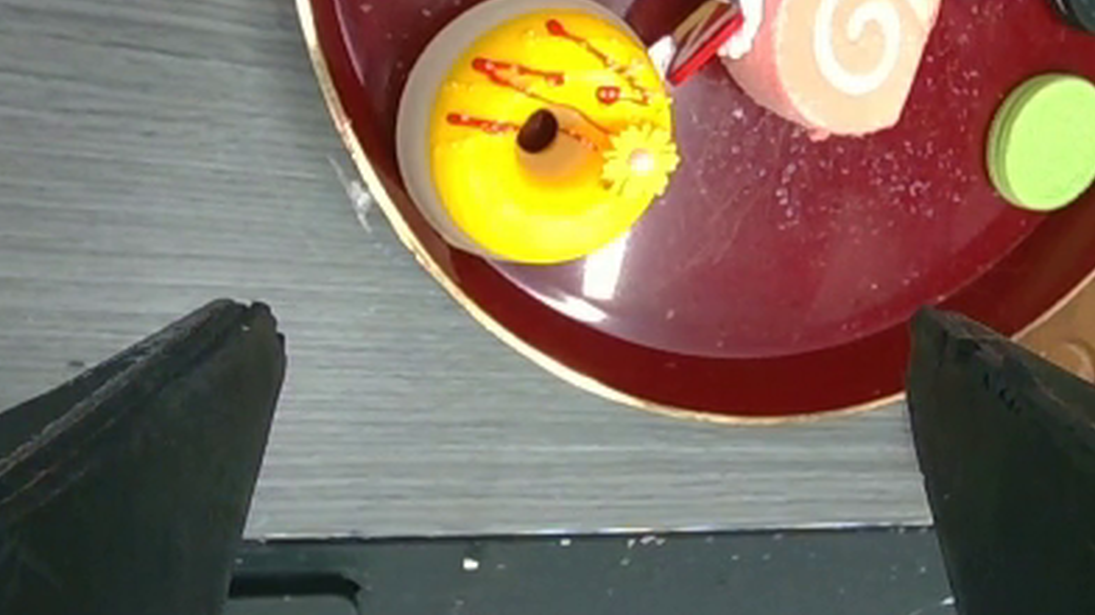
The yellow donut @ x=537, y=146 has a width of 6.6 cm.
